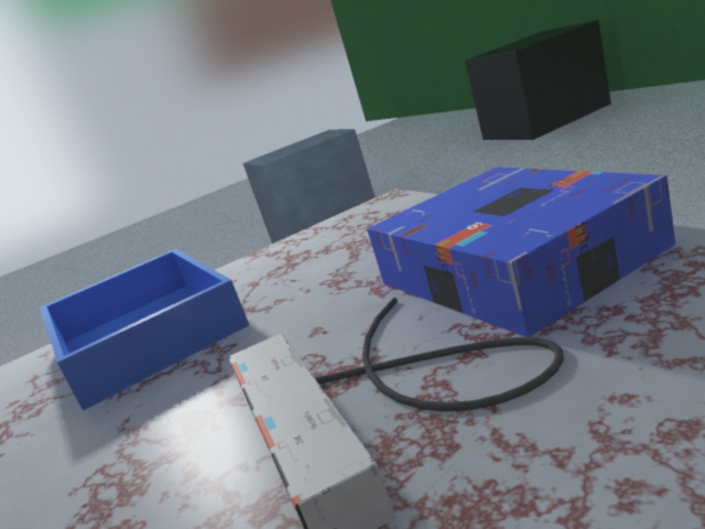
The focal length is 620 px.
Quick one: the bin near <147, 336> or the box near <311, 441>, which is farther out from the camera? bin
depth of the point at <578, 263>
[centimeters] Digits only. 44.3
What's the distance to the point at <577, 386> from the camera position, in centimeters? Digits only. 36.7
So which is further, the point at <481, 209> or the point at <524, 341>? point at <481, 209>
Tell me how far into the scene the point at <477, 197> sits, measured from the camera. [centimeters] Digits only. 56.1
Please tell me the depth of the point at <585, 204> as seen from the camera. [centimeters] Digits only. 46.7
depth of the point at <248, 341>
[centimeters] Digits only. 56.9
